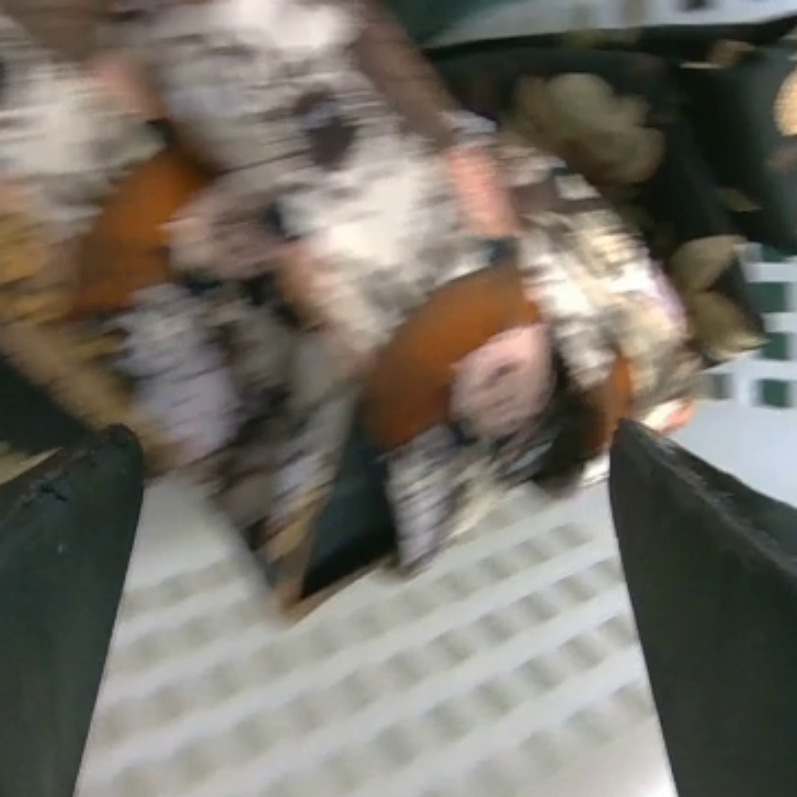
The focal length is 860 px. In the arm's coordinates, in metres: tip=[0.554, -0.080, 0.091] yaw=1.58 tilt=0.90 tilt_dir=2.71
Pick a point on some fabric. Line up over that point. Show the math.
Fabric: pixel (113, 84)
Where the gripper would land: (371, 444)
Error right in the picture ≈ -0.039 m
Error up in the picture ≈ 0.061 m
Picture right, in the arm's axes = (cos(yaw), sin(yaw)) = (cos(1.58), sin(1.58)) = (-0.009, 1.000)
Picture up, in the arm's axes = (-sin(yaw), cos(yaw)) = (-1.000, -0.009)
Move = error right · picture right + error up · picture up = -0.039 · (-0.009, 1.000) + 0.061 · (-1.000, -0.009) = (-0.061, -0.040) m
Goal = tip + move = (0.554, -0.080) + (-0.061, -0.040) = (0.493, -0.120) m
Distance to move = √((-0.061)² + (-0.040)²) = 0.073 m
Already lined up (within 0.02 m)? 0.073 ≥ 0.02, so no
